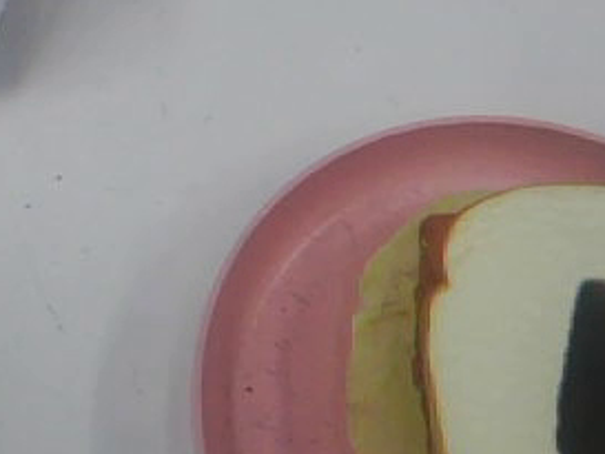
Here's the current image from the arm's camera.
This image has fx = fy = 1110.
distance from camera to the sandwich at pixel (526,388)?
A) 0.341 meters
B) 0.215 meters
A
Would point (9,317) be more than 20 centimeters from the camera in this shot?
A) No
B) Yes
B
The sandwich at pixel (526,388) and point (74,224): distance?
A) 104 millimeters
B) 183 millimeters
B
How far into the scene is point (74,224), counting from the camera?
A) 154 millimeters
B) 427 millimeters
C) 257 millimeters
B
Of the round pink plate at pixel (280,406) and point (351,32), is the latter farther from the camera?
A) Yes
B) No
A
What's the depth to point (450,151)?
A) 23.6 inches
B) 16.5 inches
B
